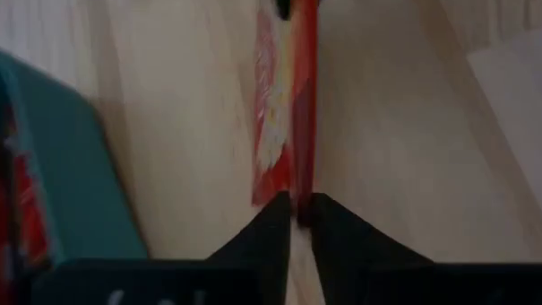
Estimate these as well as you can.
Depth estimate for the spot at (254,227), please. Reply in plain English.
75 mm from the camera.
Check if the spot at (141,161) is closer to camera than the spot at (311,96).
No.
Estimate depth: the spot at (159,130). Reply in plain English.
241 mm from the camera.
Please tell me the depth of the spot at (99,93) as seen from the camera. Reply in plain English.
I'd estimate 273 mm.
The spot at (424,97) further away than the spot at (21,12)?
No.
